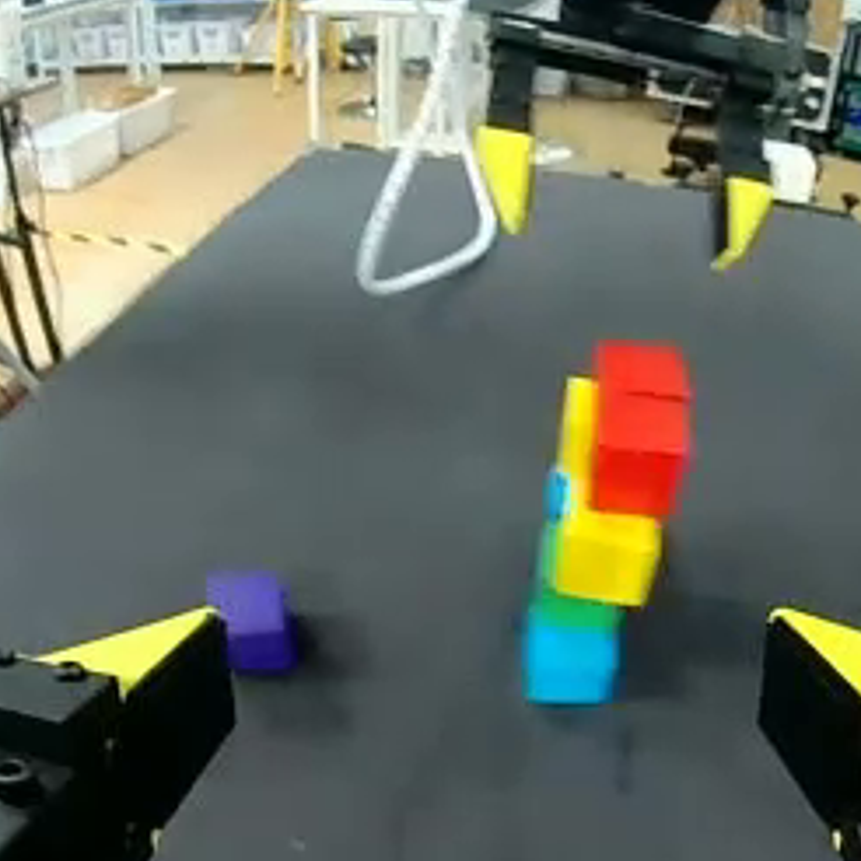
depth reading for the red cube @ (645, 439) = 0.236 metres.
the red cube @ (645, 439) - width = 0.029 metres.
